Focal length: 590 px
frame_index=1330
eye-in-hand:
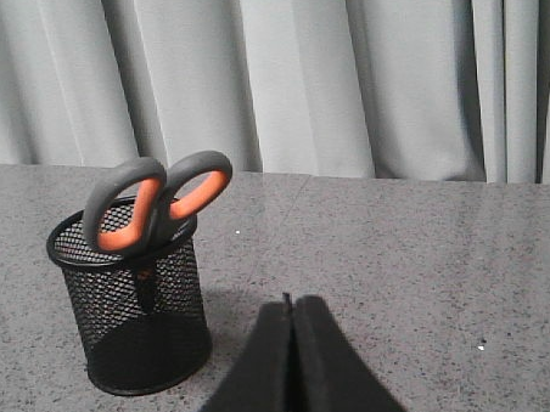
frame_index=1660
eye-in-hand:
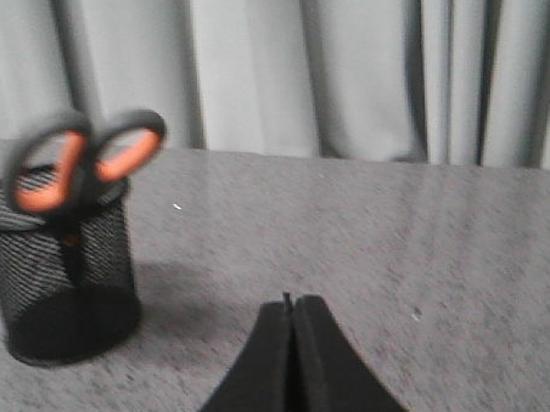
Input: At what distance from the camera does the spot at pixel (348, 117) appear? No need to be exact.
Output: 66 centimetres
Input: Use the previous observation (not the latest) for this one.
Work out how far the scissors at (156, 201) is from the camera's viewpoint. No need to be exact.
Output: 30 centimetres
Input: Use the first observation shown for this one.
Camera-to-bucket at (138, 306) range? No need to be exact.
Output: 34 centimetres
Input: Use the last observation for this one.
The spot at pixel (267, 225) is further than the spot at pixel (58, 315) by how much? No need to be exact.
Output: 16 centimetres
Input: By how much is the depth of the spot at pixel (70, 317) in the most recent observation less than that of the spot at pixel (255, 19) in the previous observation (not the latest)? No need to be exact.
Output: 27 centimetres
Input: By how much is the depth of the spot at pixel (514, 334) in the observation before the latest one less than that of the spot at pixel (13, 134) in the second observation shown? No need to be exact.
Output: 34 centimetres
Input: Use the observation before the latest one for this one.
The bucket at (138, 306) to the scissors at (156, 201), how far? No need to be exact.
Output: 8 centimetres
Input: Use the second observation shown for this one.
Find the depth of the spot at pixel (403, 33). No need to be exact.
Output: 59 centimetres
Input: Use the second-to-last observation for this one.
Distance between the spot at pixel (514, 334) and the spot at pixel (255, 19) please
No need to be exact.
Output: 40 centimetres
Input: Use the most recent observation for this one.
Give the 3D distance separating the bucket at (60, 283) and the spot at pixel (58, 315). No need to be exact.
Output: 2 centimetres
